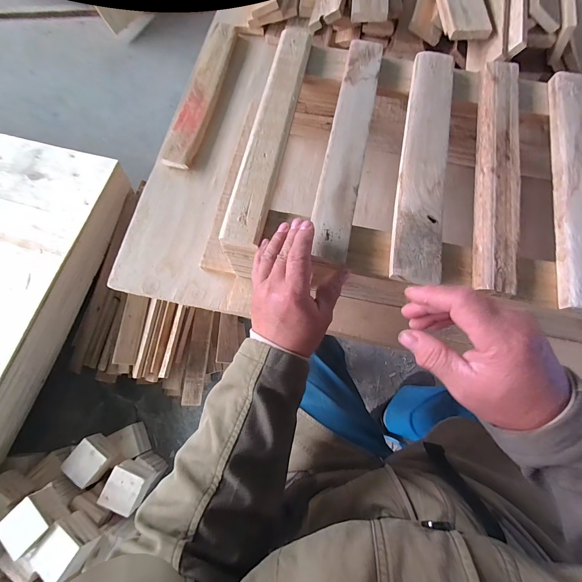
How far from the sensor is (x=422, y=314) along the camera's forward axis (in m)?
0.269

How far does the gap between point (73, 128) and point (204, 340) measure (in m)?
1.277

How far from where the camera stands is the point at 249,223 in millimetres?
345

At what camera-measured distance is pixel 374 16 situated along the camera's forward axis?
48.9 cm

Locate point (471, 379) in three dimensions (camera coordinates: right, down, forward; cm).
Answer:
(13.7, 6.7, 21.9)

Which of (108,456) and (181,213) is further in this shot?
(108,456)

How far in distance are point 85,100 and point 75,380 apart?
1392 millimetres

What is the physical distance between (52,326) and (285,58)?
0.999 m

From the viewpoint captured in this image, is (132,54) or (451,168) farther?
(132,54)

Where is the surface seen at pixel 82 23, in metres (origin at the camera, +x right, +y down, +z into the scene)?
(-1.215, -1.562, 1.683)

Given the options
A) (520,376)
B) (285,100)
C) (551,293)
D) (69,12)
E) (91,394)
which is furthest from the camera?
(69,12)

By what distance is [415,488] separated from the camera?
1.116ft

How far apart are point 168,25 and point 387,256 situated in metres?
2.178

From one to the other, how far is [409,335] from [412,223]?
15.8 cm

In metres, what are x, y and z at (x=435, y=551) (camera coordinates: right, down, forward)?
(0.100, 0.180, 0.200)

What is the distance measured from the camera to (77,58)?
1589mm

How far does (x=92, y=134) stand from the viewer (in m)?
1.381

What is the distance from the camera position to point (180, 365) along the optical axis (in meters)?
0.984

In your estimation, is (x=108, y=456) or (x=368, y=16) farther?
(x=108, y=456)

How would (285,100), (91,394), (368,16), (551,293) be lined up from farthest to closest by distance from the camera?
1. (91,394)
2. (368,16)
3. (285,100)
4. (551,293)

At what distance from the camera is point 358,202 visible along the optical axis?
20.29 inches

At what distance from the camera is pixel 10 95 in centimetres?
149.0

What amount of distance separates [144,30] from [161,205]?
191.6cm
